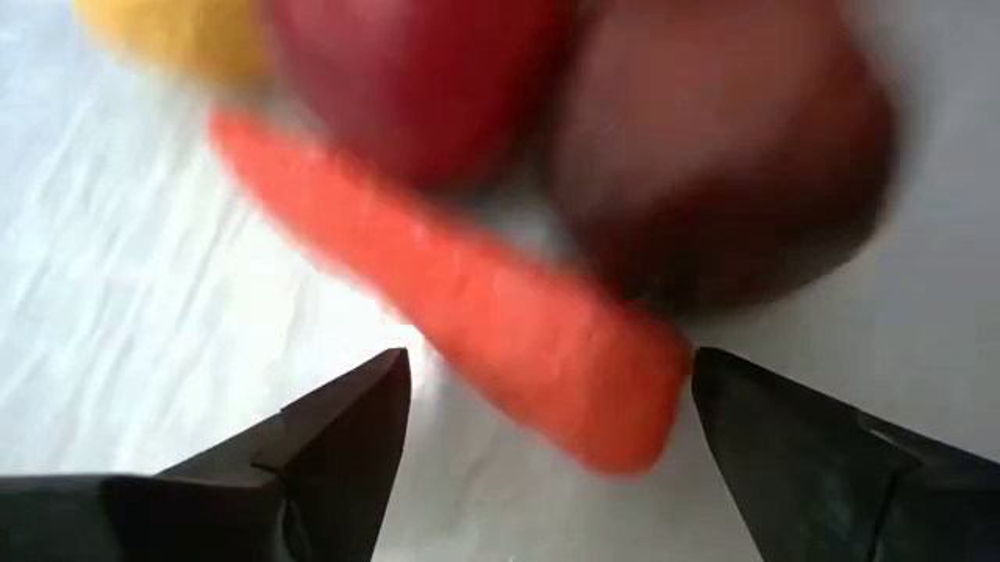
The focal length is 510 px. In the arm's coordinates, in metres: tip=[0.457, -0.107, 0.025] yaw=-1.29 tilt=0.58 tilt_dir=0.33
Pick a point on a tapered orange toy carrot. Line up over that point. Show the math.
Tapered orange toy carrot: pixel (455, 297)
Going straight down, the gripper lands at: (551, 373)
Gap right in the picture ≈ -0.021 m
Gap up in the picture ≈ 0.017 m
Picture right, in the arm's axes = (cos(yaw), sin(yaw)) = (cos(-1.29), sin(-1.29)) = (0.277, -0.961)
Picture up, in the arm's axes = (-sin(yaw), cos(yaw)) = (0.961, 0.277)
Move = gap right × picture right + gap up × picture up = -0.021 × (0.277, -0.961) + 0.017 × (0.961, 0.277) = (0.011, 0.025) m
Target = tip + move = (0.457, -0.107) + (0.011, 0.025) = (0.468, -0.082) m
Length of the move = √(0.011² + 0.025²) = 0.027 m
Already lined up (within 0.02 m)? 0.027 ≥ 0.02, so no
